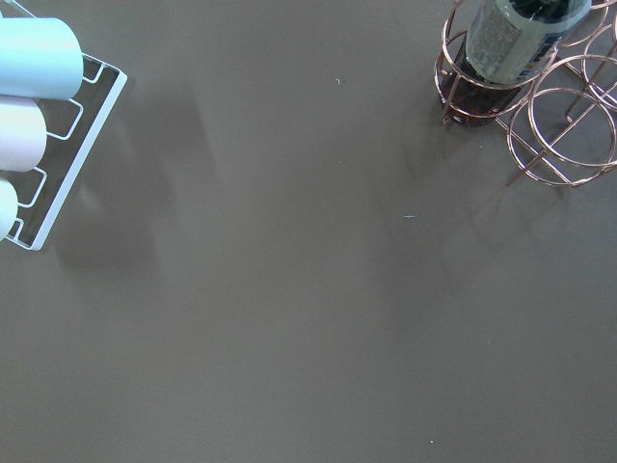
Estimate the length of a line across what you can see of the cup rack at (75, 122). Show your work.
Actual size ≈ 23.1 cm
Edges: (6, 238), (97, 58)
Apparent size = √((97 - 6)² + (238 - 58)²) = 202 px
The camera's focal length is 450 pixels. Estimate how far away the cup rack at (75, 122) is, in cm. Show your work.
Distance = focal length · actual size / apparent size = 450 · 23.1 / 202 = 51.5 cm
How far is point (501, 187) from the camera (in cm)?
43.9
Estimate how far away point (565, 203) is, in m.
0.428
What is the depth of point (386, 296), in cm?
44.3
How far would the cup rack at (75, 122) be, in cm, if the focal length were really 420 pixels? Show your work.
Distance = focal length · actual size / apparent size = 420 · 23.1 / 202 = 48.0 cm
